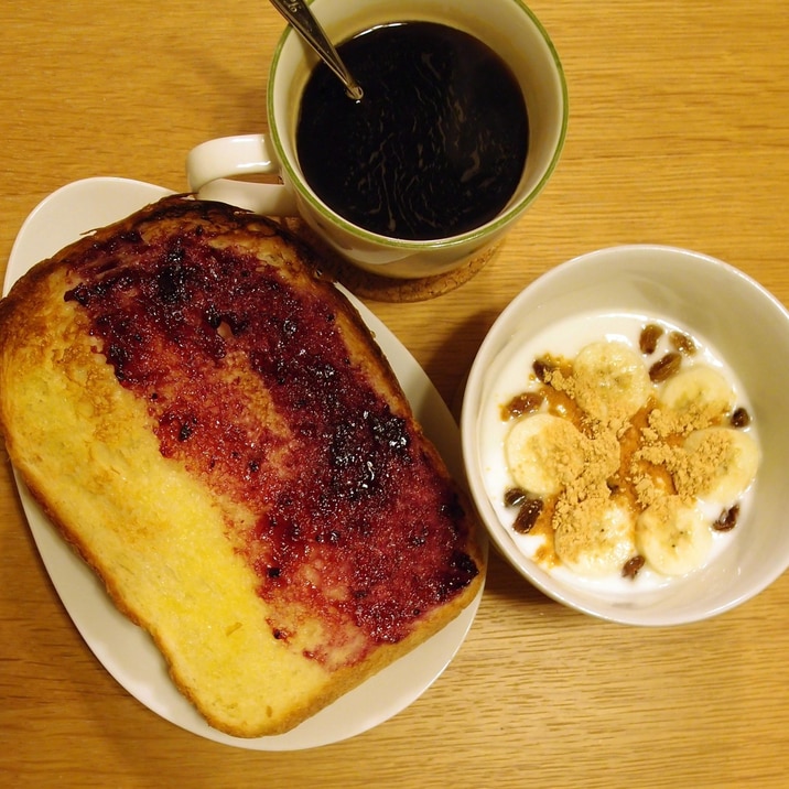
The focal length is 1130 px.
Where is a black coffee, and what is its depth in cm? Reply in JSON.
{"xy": [415, 132], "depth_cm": 37.5}
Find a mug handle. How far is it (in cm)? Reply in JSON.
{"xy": [239, 162], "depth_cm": 35.8}
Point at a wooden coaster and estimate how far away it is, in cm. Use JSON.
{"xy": [379, 282], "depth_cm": 42.4}
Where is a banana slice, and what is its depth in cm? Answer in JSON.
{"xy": [544, 453], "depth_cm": 39.6}
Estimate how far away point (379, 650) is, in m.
0.382
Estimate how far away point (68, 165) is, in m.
0.425
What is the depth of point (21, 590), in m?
0.410
